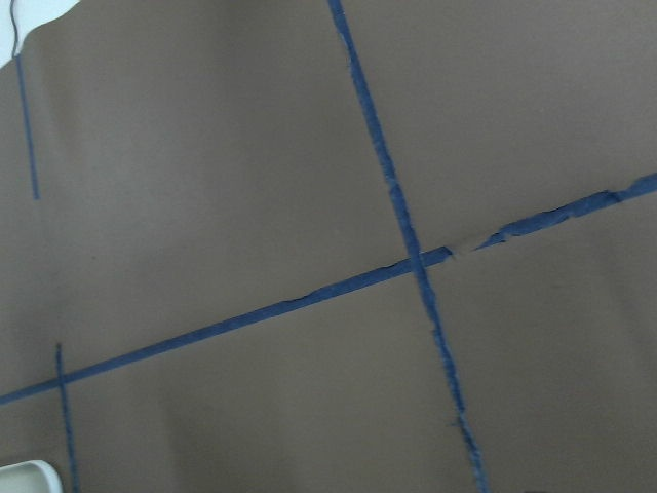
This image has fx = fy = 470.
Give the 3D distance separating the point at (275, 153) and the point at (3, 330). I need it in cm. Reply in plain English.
approx 40.8 centimetres
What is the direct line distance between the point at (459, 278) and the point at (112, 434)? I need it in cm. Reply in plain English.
That's roughly 36.5 centimetres.
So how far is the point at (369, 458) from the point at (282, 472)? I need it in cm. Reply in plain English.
Around 7.6 centimetres, point to point.
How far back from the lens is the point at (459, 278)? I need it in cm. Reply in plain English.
Estimated at 32.1 centimetres.
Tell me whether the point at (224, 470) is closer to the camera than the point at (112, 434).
yep
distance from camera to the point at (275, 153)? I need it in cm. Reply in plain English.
It's 39.5 centimetres away.
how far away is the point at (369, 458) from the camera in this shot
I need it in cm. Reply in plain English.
About 34.0 centimetres.
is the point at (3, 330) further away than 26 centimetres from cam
yep
